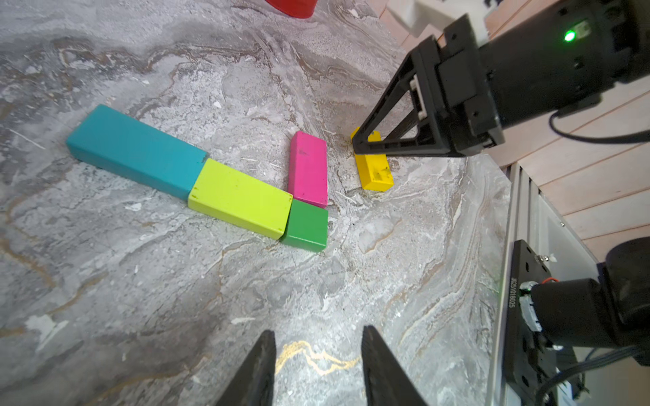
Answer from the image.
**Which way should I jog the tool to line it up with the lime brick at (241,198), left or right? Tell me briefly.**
Left, no doubt.

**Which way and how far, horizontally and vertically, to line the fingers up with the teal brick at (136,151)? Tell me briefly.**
Slide 10.0 cm to the left and 5.8 cm up.

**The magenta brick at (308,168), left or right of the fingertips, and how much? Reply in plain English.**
Roughly 0.8 cm to the left for the magenta brick at (308,168).

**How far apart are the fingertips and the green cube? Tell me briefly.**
Roughly 7.4 cm.

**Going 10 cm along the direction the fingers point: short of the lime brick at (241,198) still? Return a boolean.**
False

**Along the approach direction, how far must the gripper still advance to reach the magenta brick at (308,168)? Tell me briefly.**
Roughly 11.0 cm ahead of the tips.

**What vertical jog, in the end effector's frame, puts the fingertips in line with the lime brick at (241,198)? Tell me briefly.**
2.8 cm up.

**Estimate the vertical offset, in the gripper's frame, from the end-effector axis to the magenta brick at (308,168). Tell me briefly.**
It's 3.3 cm up in the gripper's frame.

